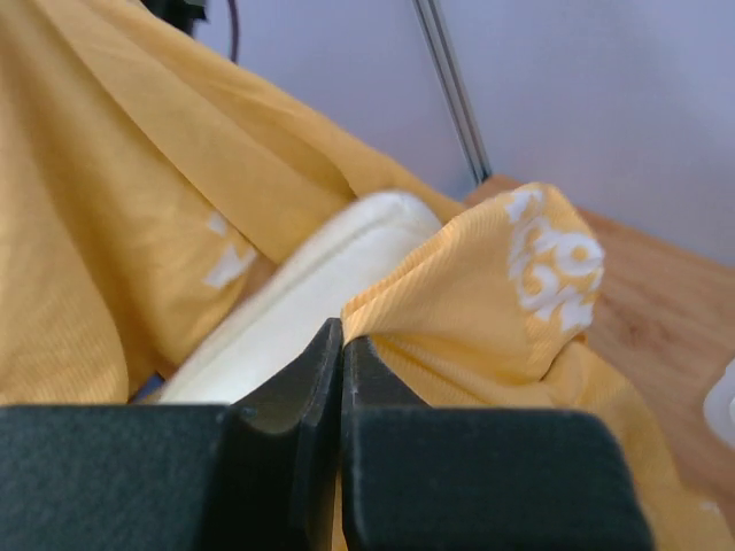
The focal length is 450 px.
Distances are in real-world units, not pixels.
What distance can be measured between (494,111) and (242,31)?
1.478ft

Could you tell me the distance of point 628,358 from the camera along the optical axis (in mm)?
583

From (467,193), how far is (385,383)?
95.0 cm

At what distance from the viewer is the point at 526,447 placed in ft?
0.104

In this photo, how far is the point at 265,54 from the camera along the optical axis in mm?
659

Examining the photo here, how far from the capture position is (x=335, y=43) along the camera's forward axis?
702 mm

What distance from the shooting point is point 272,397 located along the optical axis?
0.271 ft

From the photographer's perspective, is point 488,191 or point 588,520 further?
point 488,191

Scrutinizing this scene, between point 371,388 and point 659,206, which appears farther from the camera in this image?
point 659,206

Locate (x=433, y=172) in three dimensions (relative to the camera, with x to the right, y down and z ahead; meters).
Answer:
(0.142, -0.205, 0.917)

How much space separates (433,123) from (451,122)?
4.5 cm

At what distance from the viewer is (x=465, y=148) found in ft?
3.034

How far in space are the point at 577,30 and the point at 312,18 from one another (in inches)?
14.61

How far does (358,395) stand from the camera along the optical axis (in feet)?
0.273

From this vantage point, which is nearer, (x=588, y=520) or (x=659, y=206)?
(x=588, y=520)

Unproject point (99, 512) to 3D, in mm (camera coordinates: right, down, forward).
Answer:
(-17, 16, 29)

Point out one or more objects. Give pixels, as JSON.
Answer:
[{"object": "pillow", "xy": [327, 270]}, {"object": "pillowcase", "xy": [482, 300]}]

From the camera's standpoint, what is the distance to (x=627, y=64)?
0.528 meters
